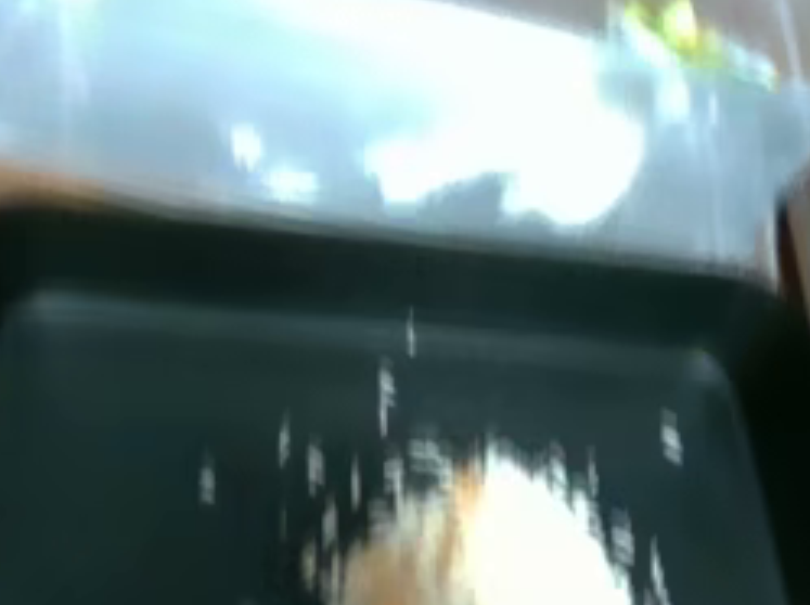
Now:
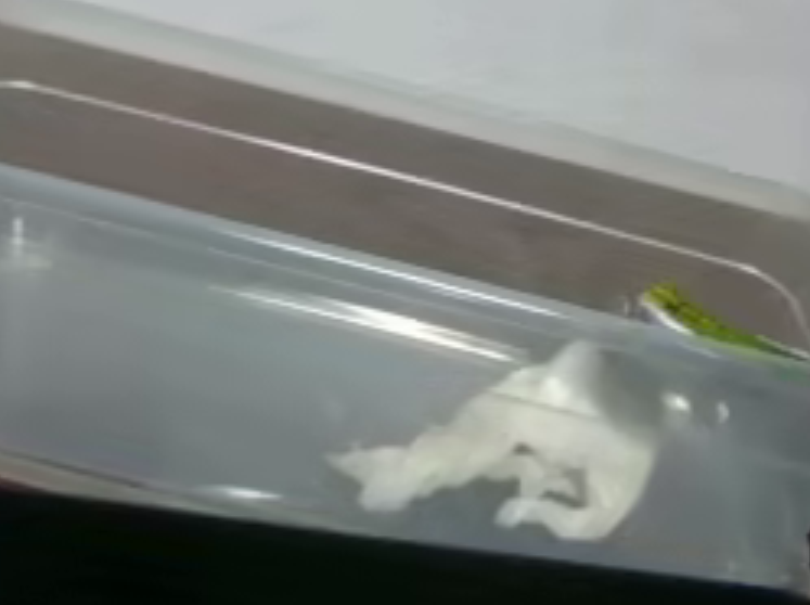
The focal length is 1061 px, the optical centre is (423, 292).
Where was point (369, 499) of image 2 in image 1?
[389, 192]
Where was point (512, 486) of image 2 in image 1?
[513, 177]
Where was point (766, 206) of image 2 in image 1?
out of view
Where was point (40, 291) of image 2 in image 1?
[94, 24]
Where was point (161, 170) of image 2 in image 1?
out of view
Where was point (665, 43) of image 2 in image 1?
out of view
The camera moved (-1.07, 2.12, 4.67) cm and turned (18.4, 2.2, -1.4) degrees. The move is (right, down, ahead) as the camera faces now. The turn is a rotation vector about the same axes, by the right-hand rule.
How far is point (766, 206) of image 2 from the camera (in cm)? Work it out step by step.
Match in image 1: out of view, so can't triangulate
Depth ≈ 38.1 cm
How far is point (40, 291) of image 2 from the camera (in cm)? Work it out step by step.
Match in image 1: (94, 24)
Lens distortion: small
With the camera's turn undone = (94, 24) rotated by (-18.4, -2.2, 1.4) degrees = (61, 361)
Disparity in y = 361 - 291 = 70 px
Pixels from centre = 361 - 292 = 69 px
Depth = (focal length × move down - pixels from centre × move ahead) / disparity = (1061 × 2.12 - 69 × 4.67) / 70 = (2249.32 - 322.23) / 70 = 1927.09 / 70 = 27.5 cm
